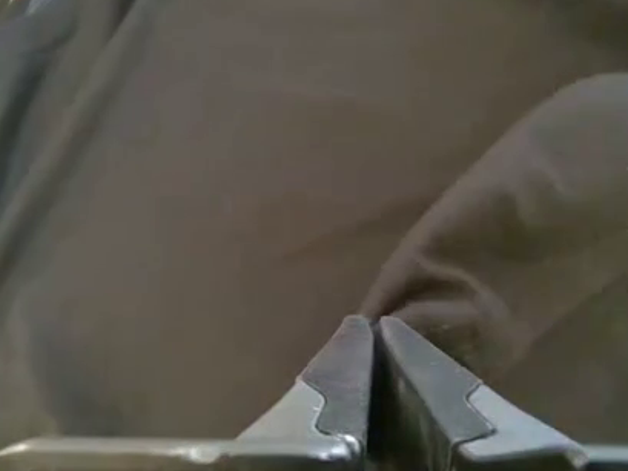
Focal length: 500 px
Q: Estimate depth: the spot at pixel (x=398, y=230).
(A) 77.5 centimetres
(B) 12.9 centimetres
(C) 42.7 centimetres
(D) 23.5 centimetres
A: (D)
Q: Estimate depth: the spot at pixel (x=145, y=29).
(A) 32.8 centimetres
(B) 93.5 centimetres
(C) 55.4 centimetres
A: (A)
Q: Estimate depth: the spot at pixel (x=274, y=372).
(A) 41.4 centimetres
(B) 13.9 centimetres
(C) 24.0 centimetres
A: (C)
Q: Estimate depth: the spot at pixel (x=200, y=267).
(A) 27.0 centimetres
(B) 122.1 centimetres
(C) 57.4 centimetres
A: (A)
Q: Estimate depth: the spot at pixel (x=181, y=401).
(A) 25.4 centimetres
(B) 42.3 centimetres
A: (A)
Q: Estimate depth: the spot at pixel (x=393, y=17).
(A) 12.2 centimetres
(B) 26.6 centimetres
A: (B)
